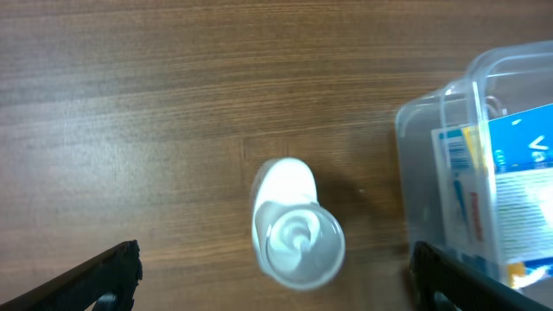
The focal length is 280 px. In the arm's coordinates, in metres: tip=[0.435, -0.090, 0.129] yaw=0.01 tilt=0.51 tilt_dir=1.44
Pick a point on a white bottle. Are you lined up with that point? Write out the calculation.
White bottle: at (296, 230)
Spot straight below the gripper: (273, 251)
Offset right in the image: about 0.008 m
Offset up in the image: about 0.007 m
Image right, in the arm's axes = (cos(yaw), sin(yaw)) = (cos(0.01), sin(0.01)) = (1.000, 0.010)
Image up, in the arm's axes = (-sin(yaw), cos(yaw)) = (-0.010, 1.000)
Move = offset right * image right + offset up * image up = 0.008 * (1.000, 0.010) + 0.007 * (-0.010, 1.000) = (0.008, 0.007) m
Goal = tip + move = (0.435, -0.090) + (0.008, 0.007) = (0.443, -0.083) m
Distance to move = sqrt(0.008^2 + 0.007^2) = 0.011 m
Lined up (within 0.02 m)? 0.011 < 0.02, so yes
